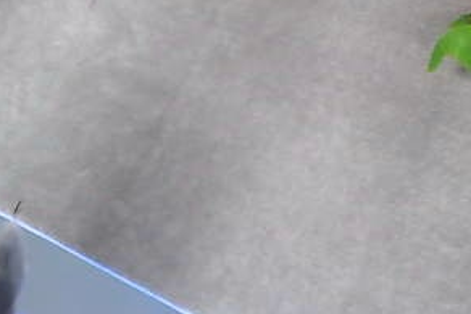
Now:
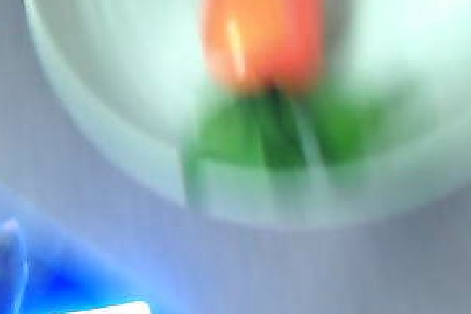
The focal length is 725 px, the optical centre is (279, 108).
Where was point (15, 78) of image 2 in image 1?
[64, 158]
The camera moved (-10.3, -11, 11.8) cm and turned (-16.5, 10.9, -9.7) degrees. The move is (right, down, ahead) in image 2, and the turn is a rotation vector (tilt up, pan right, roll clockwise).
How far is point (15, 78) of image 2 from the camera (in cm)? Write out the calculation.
Match in image 1: (64, 158)
Lens distortion: small
Without the rotation = (64, 158) rotated by (16.5, -10.9, 9.7) degrees = (-94, -112)
Disparity in y = -112 - 78 = -190 px
Pixels from centre = -112 - 108 = -220 px
Depth = (focal length · move down - pixels from centre · move ahead) / disparity = (725 · (-11) - (-220) · 11.8) / (-190) = (-7975 - (-2596)) / (-190) = -5379 / (-190) = 28.3 cm
